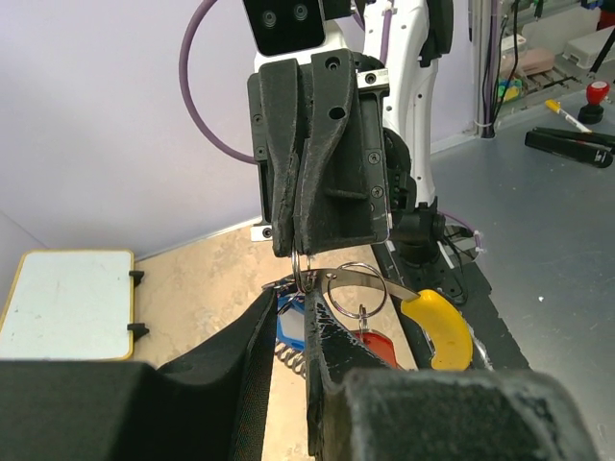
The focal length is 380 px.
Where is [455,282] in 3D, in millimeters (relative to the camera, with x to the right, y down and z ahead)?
(231, 80, 604)

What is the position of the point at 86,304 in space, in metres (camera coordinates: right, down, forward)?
(-0.443, 0.139, 0.725)

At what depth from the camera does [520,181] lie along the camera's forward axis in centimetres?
71.0

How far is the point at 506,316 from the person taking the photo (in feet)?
1.810

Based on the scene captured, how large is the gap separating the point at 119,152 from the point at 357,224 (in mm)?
709

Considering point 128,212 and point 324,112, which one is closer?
point 324,112

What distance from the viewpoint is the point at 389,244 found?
708mm

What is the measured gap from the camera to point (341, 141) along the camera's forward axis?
19.2cm

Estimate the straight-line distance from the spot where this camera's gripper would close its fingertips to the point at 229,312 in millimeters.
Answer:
592

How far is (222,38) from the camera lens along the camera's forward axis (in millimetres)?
631

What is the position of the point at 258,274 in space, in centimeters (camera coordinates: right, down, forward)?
(-10.9, 8.1, 75.1)

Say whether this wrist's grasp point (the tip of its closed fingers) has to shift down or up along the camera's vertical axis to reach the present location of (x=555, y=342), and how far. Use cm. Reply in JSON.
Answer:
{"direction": "down", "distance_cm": 12.5}

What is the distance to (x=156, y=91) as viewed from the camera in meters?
0.675

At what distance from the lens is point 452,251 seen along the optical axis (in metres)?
0.647

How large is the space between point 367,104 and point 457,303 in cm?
45.8

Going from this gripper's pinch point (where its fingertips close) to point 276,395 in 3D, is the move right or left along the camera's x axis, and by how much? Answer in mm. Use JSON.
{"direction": "left", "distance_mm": 48}

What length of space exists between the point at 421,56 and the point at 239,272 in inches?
20.32

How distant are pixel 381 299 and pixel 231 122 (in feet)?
1.459

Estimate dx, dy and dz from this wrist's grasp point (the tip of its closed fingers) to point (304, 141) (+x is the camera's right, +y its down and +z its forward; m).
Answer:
(0.004, -0.067, 0.024)

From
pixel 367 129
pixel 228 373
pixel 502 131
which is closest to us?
pixel 228 373

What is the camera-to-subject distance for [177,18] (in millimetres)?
601

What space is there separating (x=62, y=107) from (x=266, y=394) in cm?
76.3

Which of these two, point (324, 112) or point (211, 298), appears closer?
point (324, 112)

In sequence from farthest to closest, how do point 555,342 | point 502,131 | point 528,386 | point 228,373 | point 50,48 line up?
point 502,131, point 50,48, point 555,342, point 228,373, point 528,386

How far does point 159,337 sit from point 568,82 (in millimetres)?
1058

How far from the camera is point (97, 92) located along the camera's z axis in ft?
2.161

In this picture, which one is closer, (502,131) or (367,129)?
(367,129)
